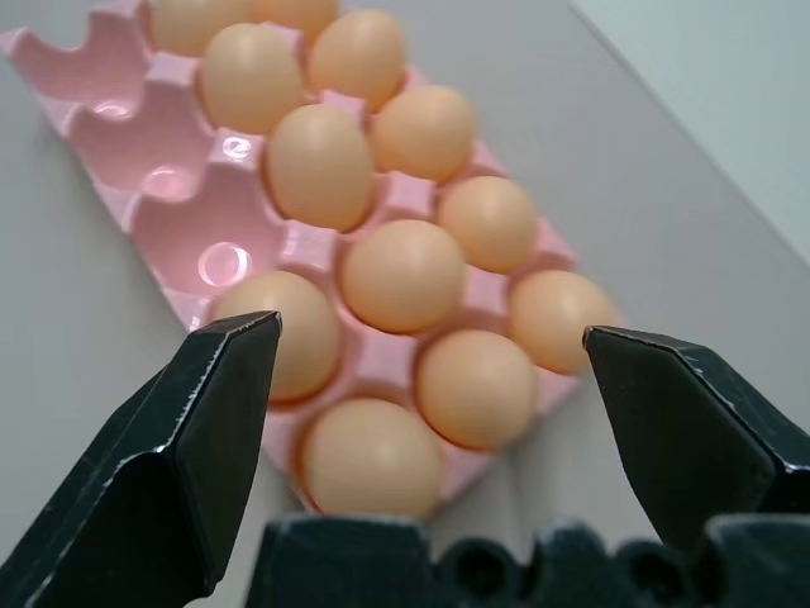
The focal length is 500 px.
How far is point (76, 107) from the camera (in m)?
0.175
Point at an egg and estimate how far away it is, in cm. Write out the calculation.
Pixel: (319, 165)
Edges: (318, 104), (318, 226)
Size in the image = 226 - 104 = 122 px
Actual size ≈ 4.4 cm
Depth = focal length · actual size / size in the image = 500 · 4.4 / 122 = 18.0 cm
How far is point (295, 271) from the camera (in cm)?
16.9
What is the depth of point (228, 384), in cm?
7.2
